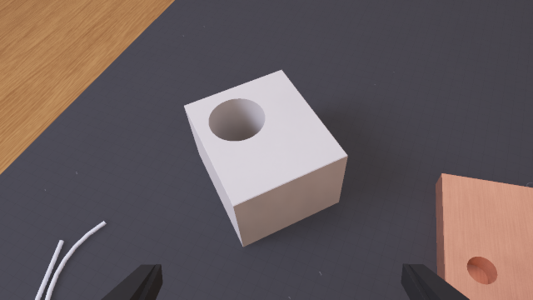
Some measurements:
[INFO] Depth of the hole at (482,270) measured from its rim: 1.4 cm
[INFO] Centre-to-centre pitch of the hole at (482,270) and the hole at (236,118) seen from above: 18.2 cm
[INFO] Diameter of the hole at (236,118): 4.0 cm
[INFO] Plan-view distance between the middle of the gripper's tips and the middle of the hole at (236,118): 13.0 cm
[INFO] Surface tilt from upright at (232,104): 0 deg
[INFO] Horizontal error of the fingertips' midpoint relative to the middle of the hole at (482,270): 13.0 cm
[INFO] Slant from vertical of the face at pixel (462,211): 90 deg
